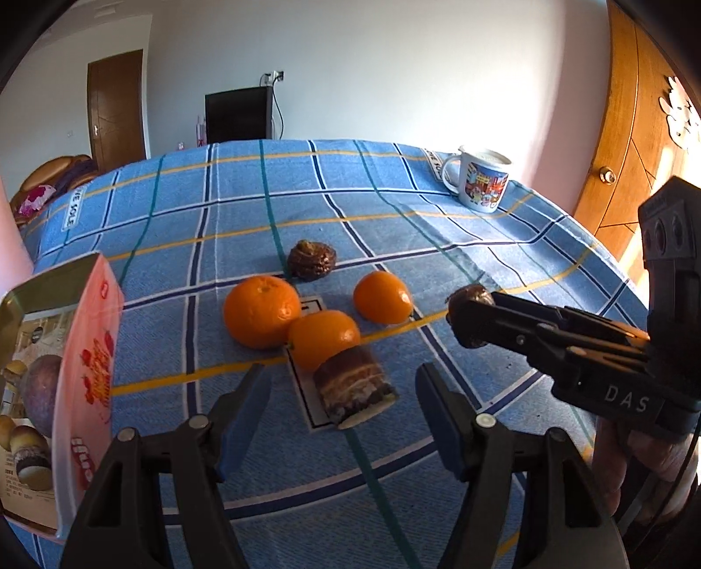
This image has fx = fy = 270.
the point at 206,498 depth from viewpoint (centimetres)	4
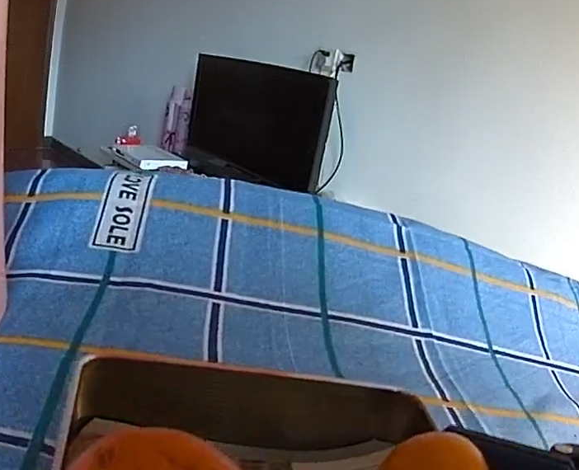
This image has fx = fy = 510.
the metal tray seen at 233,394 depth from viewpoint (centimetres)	20
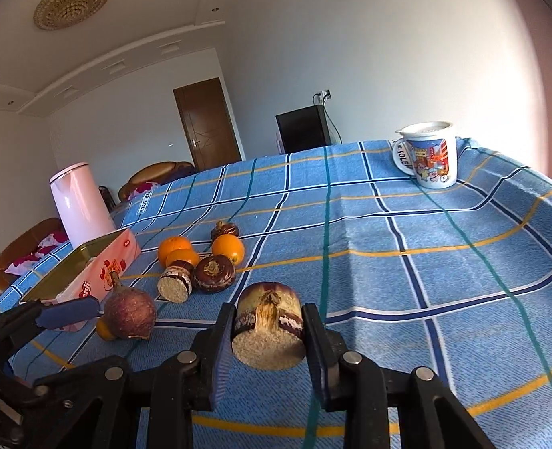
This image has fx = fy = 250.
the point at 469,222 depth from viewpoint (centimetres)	22
